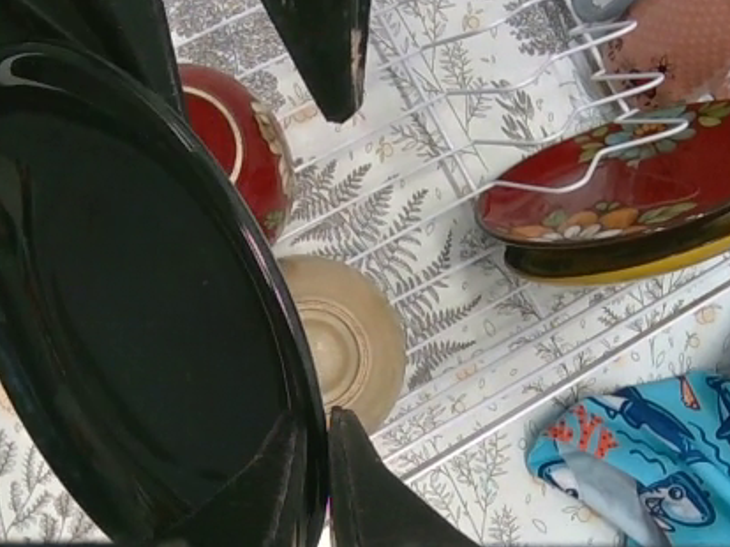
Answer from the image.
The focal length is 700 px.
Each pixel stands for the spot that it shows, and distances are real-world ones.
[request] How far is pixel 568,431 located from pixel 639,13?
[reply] 9.2 in.
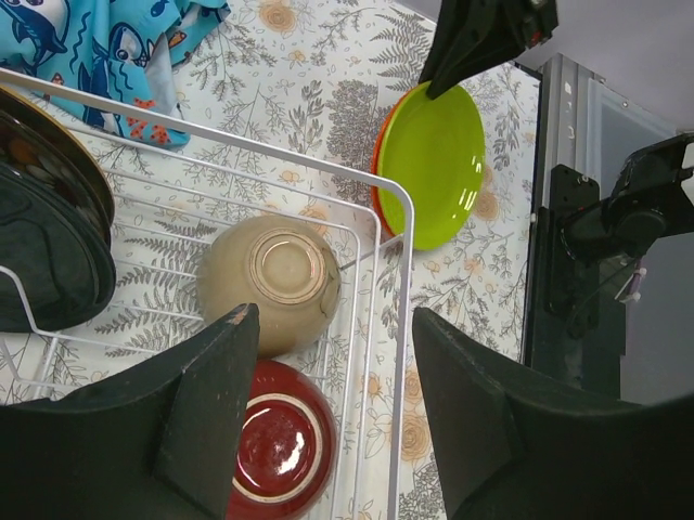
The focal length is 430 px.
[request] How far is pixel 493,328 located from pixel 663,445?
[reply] 16.2 in.
